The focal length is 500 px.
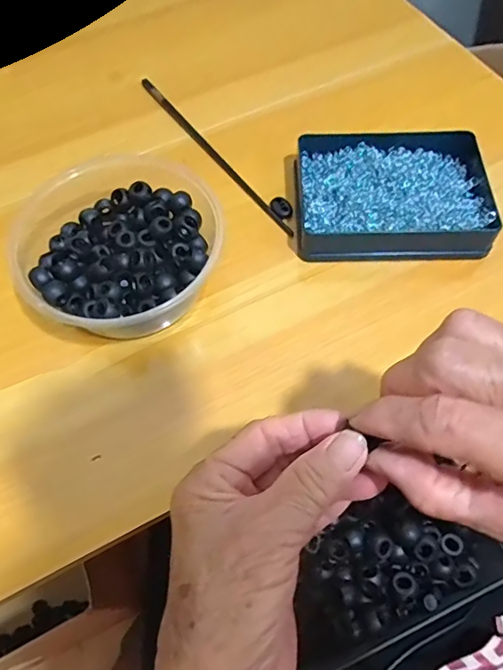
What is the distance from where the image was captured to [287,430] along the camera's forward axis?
0.766 ft

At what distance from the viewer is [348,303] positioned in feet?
1.206

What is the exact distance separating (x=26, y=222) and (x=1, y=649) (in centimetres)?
65.7

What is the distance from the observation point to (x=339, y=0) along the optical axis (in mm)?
590

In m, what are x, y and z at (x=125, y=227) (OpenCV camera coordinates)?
(-0.095, -0.081, 0.378)

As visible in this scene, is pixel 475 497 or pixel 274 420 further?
pixel 274 420

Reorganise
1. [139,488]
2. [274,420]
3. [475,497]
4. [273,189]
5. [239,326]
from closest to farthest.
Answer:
1. [475,497]
2. [274,420]
3. [139,488]
4. [239,326]
5. [273,189]

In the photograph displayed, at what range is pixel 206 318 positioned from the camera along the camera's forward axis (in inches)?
14.75

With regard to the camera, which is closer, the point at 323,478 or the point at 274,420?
the point at 323,478

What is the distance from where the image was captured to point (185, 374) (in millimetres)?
349

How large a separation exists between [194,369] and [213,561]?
17.4cm

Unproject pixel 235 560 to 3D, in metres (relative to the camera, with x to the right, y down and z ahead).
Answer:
(-0.006, 0.084, 0.187)

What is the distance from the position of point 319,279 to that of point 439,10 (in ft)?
2.488

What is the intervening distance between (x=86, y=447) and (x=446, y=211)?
1.026 ft

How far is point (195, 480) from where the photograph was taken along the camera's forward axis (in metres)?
0.223

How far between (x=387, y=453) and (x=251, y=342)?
166 mm

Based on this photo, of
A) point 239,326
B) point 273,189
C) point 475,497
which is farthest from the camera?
point 273,189

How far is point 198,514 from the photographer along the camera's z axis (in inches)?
8.26

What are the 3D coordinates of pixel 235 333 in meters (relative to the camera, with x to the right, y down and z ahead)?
(-0.011, -0.001, 0.366)

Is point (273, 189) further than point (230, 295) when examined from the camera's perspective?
Yes

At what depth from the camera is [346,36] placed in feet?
1.881

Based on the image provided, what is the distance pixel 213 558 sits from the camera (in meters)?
0.192
